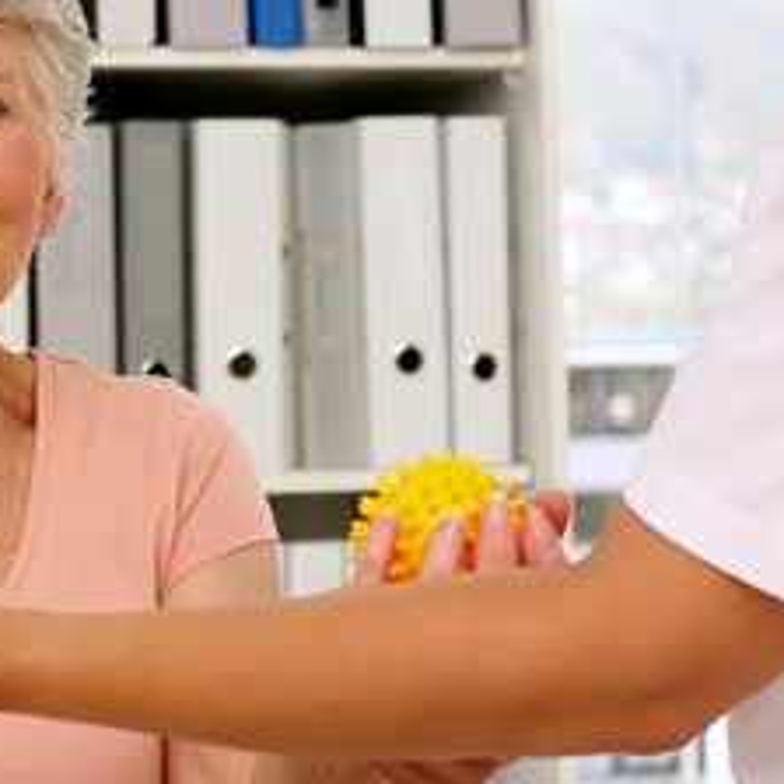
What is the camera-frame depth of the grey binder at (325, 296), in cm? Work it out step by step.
Opposite edges: (325, 124), (334, 470)
Physical size parallel to the image plane ~ 39.6 cm
Size in the image = sqrt((334 - 325)**2 + (470 - 124)**2) = 346 px
Focal length ~ 2000 px
Depth = focal length * physical size / size in the image = 2000 * 39.6 / 346 = 228.9 cm
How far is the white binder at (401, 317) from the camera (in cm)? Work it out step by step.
Opposite edges: (397, 117), (410, 457)
Physical size parallel to the image plane ~ 38.5 cm
Size in the image = sqrt((410 - 397)**2 + (457 - 117)**2) = 340 px
Depth = focal length * physical size / size in the image = 2000 * 38.5 / 340 = 226.5 cm
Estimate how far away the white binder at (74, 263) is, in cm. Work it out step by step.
Opposite edges: (88, 125), (91, 364)
Physical size parallel to the image plane ~ 26.6 cm
Size in the image = sqrt((91 - 88)**2 + (364 - 125)**2) = 239 px
Depth = focal length * physical size / size in the image = 2000 * 26.6 / 239 = 222.6 cm
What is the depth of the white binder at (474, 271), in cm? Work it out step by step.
Opposite edges: (474, 117), (482, 461)
Physical size parallel to the image plane ~ 39.2 cm
Size in the image = sqrt((482 - 474)**2 + (461 - 117)**2) = 344 px
Depth = focal length * physical size / size in the image = 2000 * 39.2 / 344 = 227.9 cm
